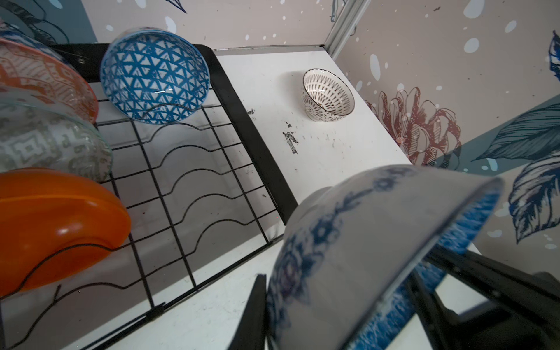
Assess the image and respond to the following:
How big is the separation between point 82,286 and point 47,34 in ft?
1.103

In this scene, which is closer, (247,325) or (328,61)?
(247,325)

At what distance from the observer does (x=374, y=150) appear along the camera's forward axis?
1.478ft

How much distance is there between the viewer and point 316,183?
1.138ft

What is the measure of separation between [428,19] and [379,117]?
8.90 inches

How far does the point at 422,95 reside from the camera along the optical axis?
482 mm

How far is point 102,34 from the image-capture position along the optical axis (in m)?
0.315

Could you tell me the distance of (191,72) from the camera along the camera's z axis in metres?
0.283

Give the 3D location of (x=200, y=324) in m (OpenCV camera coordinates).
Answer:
(-0.083, 0.153, 0.209)

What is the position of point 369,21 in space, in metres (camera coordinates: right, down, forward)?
(0.241, -0.373, 0.525)

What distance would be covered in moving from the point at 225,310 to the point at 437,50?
0.608 meters

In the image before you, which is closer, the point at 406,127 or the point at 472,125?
the point at 472,125

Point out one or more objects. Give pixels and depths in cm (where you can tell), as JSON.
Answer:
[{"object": "grey-green bowl", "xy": [45, 142], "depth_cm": 19.6}, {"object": "orange-white bowl", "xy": [39, 79]}, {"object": "plain orange bowl", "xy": [54, 224], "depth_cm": 16.1}, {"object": "blue triangle-patterned bowl", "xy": [155, 76], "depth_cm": 27.6}]

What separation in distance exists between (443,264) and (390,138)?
448 millimetres

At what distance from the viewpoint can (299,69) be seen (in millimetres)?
483

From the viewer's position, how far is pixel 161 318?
7.89 inches

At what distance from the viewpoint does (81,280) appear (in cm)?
18.9

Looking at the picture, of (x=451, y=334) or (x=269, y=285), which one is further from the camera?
(x=451, y=334)
